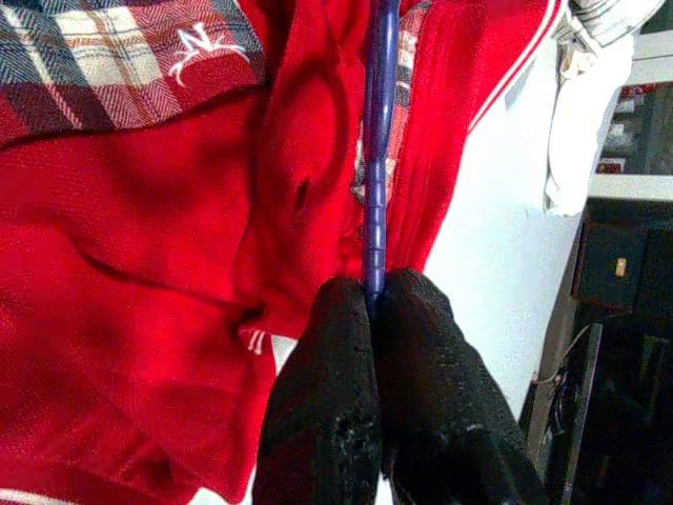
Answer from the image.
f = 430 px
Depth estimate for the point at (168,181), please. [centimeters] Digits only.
13.2
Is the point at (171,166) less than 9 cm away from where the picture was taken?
No.
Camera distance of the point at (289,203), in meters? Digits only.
0.151
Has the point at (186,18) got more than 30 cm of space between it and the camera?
No.
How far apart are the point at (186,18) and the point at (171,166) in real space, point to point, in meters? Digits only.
0.043
